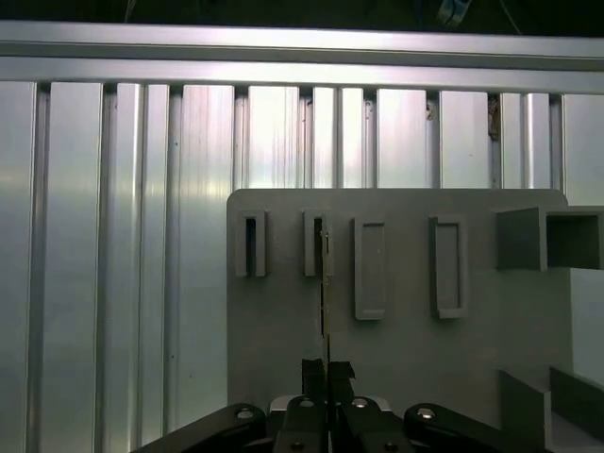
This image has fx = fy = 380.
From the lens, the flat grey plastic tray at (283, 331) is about 21.9 centimetres away.
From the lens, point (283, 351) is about 21.8 centimetres away.
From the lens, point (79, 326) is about 22.1 centimetres away.
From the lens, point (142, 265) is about 22.4 centimetres away.
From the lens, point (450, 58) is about 23.5 centimetres away.
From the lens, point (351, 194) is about 22.2 centimetres away.
